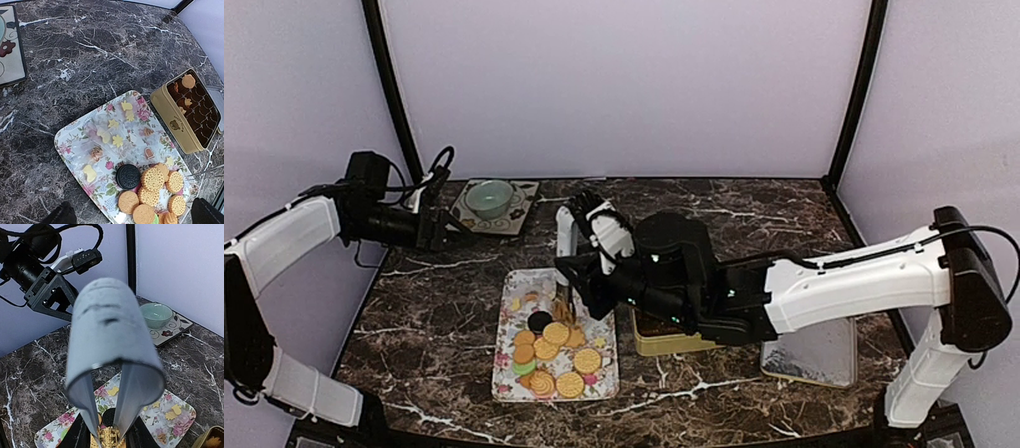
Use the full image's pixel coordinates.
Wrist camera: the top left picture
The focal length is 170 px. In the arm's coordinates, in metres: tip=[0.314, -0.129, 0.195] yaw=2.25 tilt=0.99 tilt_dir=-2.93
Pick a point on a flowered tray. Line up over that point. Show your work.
Flowered tray: at (75, 144)
Going straight down, the gripper lands at: (67, 197)
Error right in the picture ≈ 0.006 m
Error up in the picture ≈ 0.086 m
Picture right, in the arm's axes = (cos(yaw), sin(yaw)) = (cos(2.25), sin(2.25)) = (-0.628, 0.778)
Picture up, in the arm's axes = (-sin(yaw), cos(yaw)) = (-0.778, -0.628)
Move = error right · picture right + error up · picture up = 0.006 · (-0.628, 0.778) + 0.086 · (-0.778, -0.628) = (-0.071, -0.049) m
Target = tip + move = (0.314, -0.129) + (-0.071, -0.049) = (0.243, -0.178) m
Length of the move = √((-0.071)² + (-0.049)²) = 0.086 m
Lined up before moving (within 0.02 m)? 0.086 ≥ 0.02, so no
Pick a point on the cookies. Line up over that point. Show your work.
Cookies: at (152, 181)
Going straight down, the gripper lands at: (67, 197)
Error right in the picture ≈ 0.145 m
Error up in the picture ≈ 0.030 m
Picture right, in the arm's axes = (cos(yaw), sin(yaw)) = (cos(2.25), sin(2.25)) = (-0.628, 0.778)
Picture up, in the arm's axes = (-sin(yaw), cos(yaw)) = (-0.778, -0.628)
Move = error right · picture right + error up · picture up = 0.145 · (-0.628, 0.778) + 0.030 · (-0.778, -0.628) = (-0.114, 0.094) m
Target = tip + move = (0.314, -0.129) + (-0.114, 0.094) = (0.200, -0.035) m
Length of the move = √((-0.114)² + 0.094²) = 0.148 m
Lined up before moving (within 0.02 m)? 0.148 ≥ 0.02, so no
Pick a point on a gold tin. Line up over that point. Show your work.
Gold tin: at (171, 112)
Going straight down, the gripper lands at: (67, 197)
Error right in the picture ≈ 0.201 m
Error up in the picture ≈ 0.179 m
Picture right, in the arm's axes = (cos(yaw), sin(yaw)) = (cos(2.25), sin(2.25)) = (-0.628, 0.778)
Picture up, in the arm's axes = (-sin(yaw), cos(yaw)) = (-0.778, -0.628)
Move = error right · picture right + error up · picture up = 0.201 · (-0.628, 0.778) + 0.179 · (-0.778, -0.628) = (-0.265, 0.044) m
Target = tip + move = (0.314, -0.129) + (-0.265, 0.044) = (0.049, -0.085) m
Length of the move = √((-0.265)² + 0.044²) = 0.269 m
Lined up before moving (within 0.02 m)? 0.269 ≥ 0.02, so no
